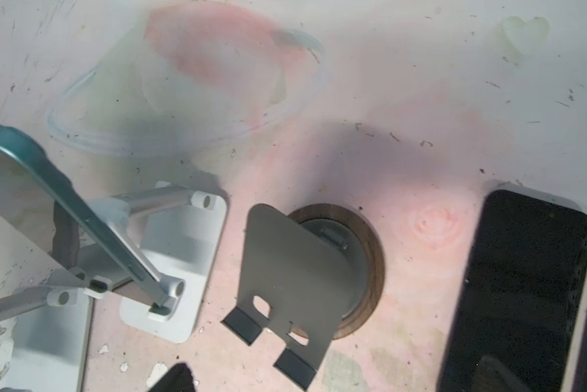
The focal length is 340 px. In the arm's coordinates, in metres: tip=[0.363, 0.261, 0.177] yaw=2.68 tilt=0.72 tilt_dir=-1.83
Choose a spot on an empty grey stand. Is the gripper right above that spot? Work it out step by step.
Empty grey stand: at (298, 282)
Spot straight below the gripper: (364, 311)
Error right in the picture ≈ -0.031 m
Error up in the picture ≈ 0.020 m
Picture right, in the arm's axes = (cos(yaw), sin(yaw)) = (cos(2.68), sin(2.68)) = (-0.895, 0.445)
Picture up, in the arm's axes = (-sin(yaw), cos(yaw)) = (-0.445, -0.895)
Move = error right × picture right + error up × picture up = -0.031 × (-0.895, 0.445) + 0.020 × (-0.445, -0.895) = (0.019, -0.032) m
Goal = tip + move = (0.363, 0.261) + (0.019, -0.032) = (0.382, 0.229) m
Distance to move = √(0.019² + (-0.032)²) = 0.037 m
Lined up (within 0.02 m)? 0.037 ≥ 0.02, so no
